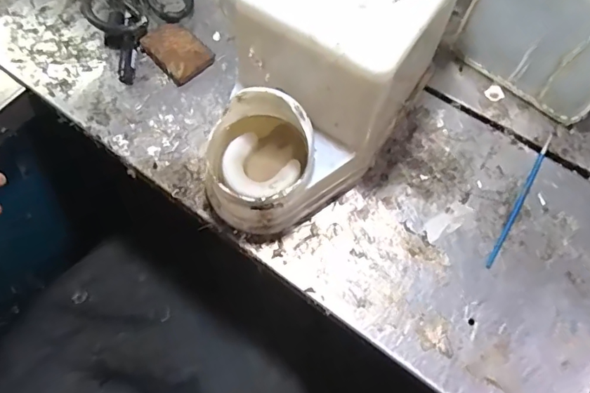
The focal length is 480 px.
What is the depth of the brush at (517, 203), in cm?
42.6
